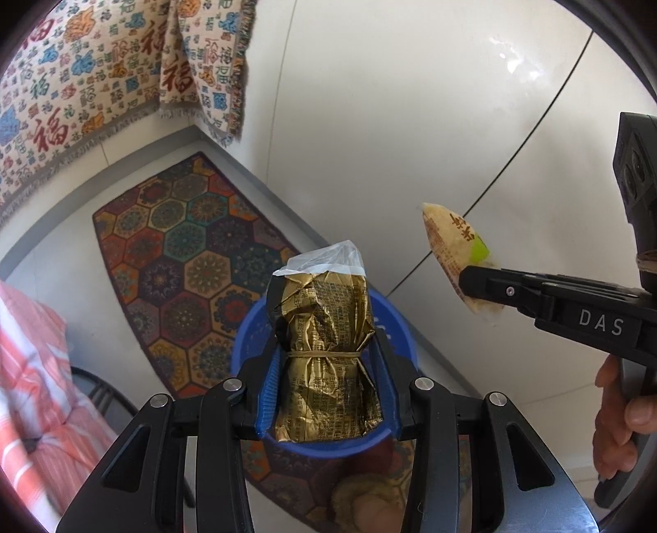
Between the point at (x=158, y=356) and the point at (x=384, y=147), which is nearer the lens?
point at (x=384, y=147)
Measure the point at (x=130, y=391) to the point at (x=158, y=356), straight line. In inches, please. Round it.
5
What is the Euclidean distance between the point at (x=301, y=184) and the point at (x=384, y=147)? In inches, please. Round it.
10
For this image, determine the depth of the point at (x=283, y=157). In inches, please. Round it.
22
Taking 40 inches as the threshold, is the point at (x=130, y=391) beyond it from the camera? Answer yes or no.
No
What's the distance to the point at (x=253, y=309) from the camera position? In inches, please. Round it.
14
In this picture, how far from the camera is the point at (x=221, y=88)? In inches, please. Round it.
19
